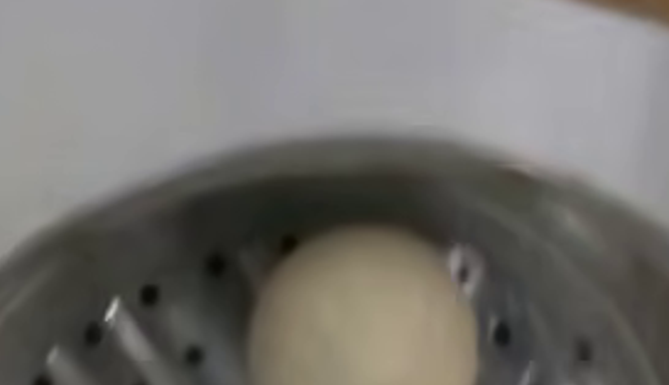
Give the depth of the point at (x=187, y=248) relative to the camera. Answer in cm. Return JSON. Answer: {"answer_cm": 26}
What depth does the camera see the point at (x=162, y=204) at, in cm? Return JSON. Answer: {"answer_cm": 24}
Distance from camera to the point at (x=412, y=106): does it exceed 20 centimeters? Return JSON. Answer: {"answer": true}
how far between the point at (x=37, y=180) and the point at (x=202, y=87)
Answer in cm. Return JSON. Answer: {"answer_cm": 9}
